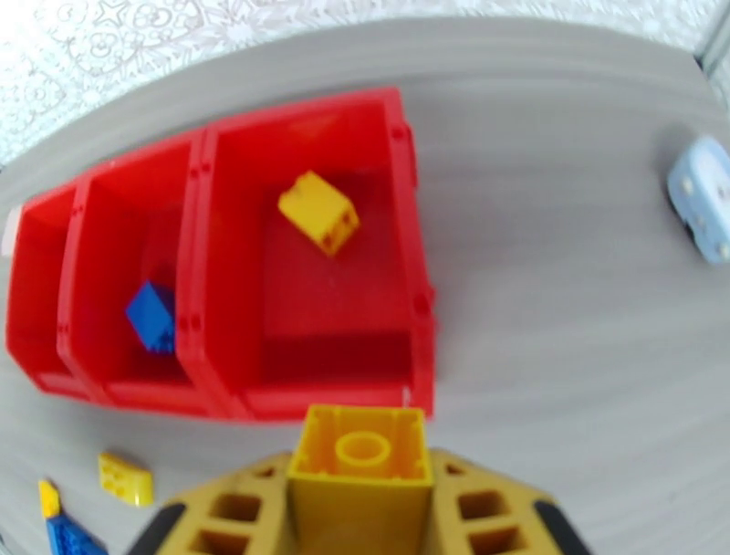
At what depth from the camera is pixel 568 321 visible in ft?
0.732

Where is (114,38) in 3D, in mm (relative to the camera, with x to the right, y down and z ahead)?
(-283, -275, 288)

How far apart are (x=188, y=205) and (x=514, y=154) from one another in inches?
8.79

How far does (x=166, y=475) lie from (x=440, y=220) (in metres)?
0.289

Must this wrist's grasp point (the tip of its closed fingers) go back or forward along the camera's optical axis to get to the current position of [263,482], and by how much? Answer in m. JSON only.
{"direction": "back", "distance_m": 0.018}

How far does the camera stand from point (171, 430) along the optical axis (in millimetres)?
253

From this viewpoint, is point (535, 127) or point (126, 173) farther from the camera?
point (535, 127)

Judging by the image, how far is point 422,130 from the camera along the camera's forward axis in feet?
0.889

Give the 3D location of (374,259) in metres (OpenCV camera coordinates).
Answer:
(0.008, -0.013, 0.253)

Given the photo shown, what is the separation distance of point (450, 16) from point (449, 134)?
6.07 inches

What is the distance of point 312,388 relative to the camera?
19.8 centimetres

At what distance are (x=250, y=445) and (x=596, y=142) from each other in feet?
1.140

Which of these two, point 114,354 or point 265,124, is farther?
point 114,354

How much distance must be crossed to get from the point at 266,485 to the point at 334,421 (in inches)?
1.23

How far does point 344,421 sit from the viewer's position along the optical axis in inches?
3.91

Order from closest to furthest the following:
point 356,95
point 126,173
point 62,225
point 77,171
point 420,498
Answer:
1. point 420,498
2. point 356,95
3. point 126,173
4. point 62,225
5. point 77,171

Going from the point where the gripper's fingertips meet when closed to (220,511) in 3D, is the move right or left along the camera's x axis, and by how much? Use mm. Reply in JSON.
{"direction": "left", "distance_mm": 31}

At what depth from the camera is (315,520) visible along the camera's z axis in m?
0.076

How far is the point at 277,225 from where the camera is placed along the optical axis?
269 millimetres

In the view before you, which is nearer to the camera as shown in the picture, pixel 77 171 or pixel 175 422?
pixel 175 422

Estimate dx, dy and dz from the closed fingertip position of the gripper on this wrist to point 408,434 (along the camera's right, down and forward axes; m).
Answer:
(0.010, -0.008, 0.005)

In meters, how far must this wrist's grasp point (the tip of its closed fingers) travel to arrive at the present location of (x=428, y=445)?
0.149

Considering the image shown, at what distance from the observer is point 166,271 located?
0.915 feet

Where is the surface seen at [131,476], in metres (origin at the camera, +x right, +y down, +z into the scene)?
(-0.187, 0.159, 0.232)

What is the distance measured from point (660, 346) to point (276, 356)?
276 mm

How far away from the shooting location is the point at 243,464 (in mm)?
239

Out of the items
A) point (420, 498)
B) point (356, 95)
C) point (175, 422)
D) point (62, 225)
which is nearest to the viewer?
point (420, 498)
